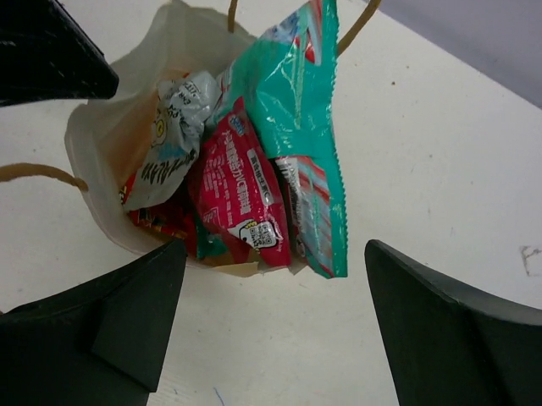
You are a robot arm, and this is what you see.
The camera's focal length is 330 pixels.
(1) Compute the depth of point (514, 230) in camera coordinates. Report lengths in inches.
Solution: Close to 18.9 in.
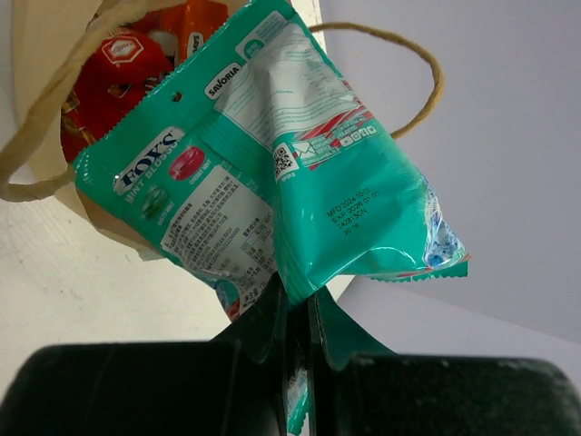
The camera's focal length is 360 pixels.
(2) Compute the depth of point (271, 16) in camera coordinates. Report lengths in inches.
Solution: Close to 6.7 in.
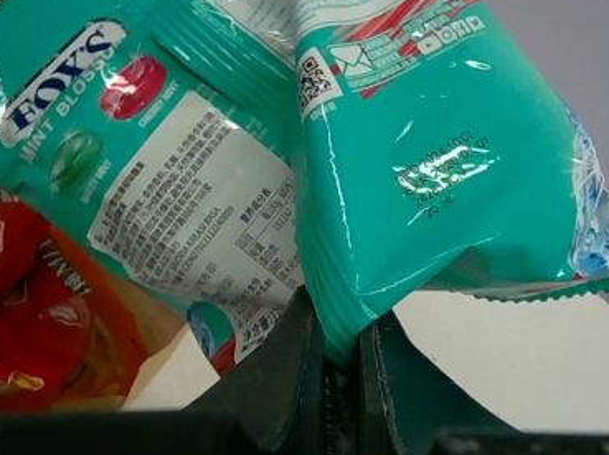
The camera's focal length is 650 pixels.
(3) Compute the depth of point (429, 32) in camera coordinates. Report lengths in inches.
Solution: Close to 5.5 in.
